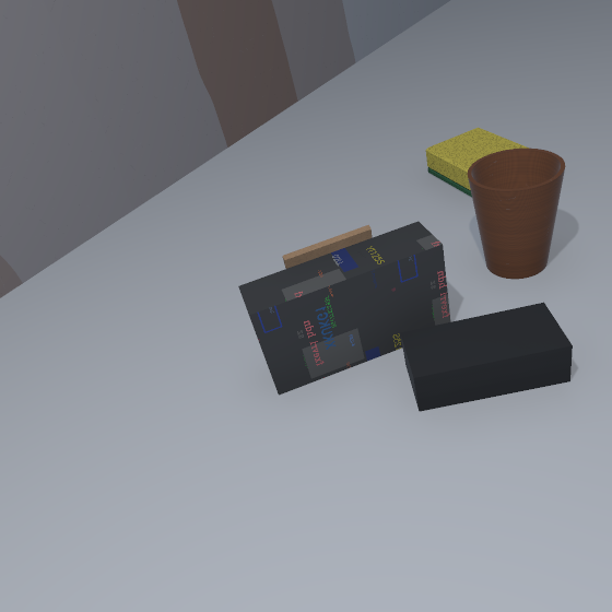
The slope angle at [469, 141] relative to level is 0 degrees.
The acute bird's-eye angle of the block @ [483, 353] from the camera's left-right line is 3 degrees.
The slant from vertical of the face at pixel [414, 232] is 90 degrees.
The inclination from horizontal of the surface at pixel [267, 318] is 90 degrees.
